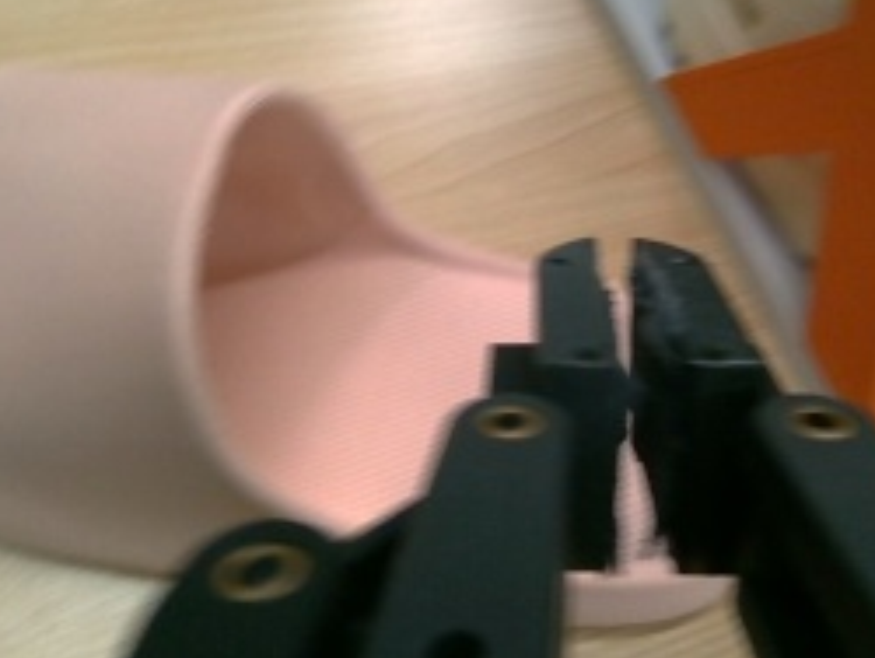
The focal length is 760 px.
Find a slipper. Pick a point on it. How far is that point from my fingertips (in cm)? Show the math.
Where the fingertips would meet: pixel (607, 307), depth ≈ 11.2 cm
Slipper: pixel (145, 344), depth ≈ 12.9 cm
Ahead = object depth − fingertip depth = 12.9 − 11.2 = 1.7 cm
Right of the fingertips ≈ -7.7 cm
Down from the fingertips ≈ 0.7 cm
Distance = √(ahead² + right² + down²) = √(1.7² + (-7.7)² + 0.7²) = 7.9 cm
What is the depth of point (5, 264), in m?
0.137
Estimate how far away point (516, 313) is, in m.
0.198
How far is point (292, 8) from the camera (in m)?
0.272
